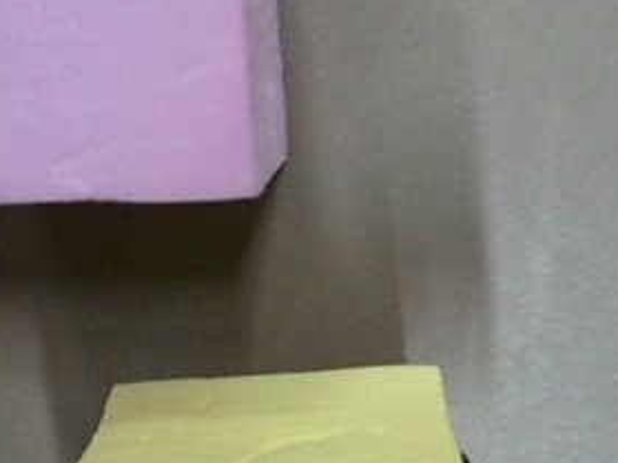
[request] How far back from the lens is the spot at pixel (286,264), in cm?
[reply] It's about 18.3 centimeters away.
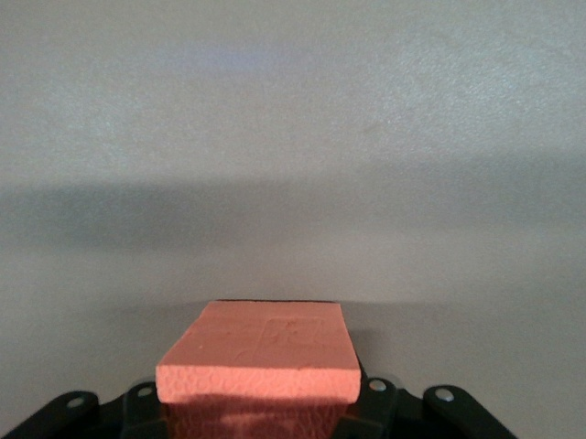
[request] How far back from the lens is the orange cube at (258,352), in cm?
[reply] It's about 11.0 centimeters away.
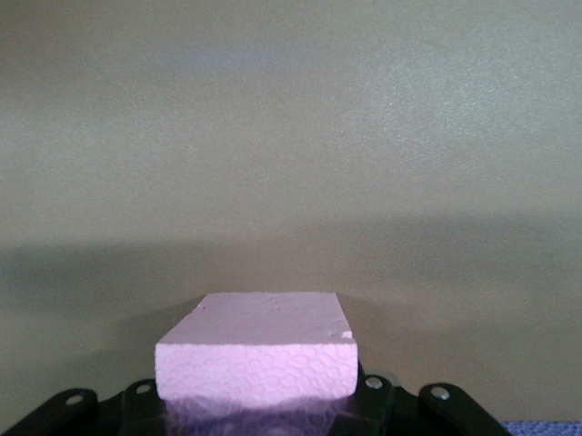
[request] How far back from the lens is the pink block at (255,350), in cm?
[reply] It's about 10.4 centimeters away.
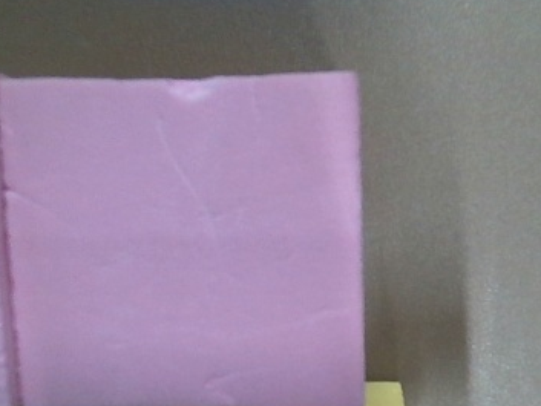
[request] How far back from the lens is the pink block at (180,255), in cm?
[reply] It's about 10.5 centimeters away.
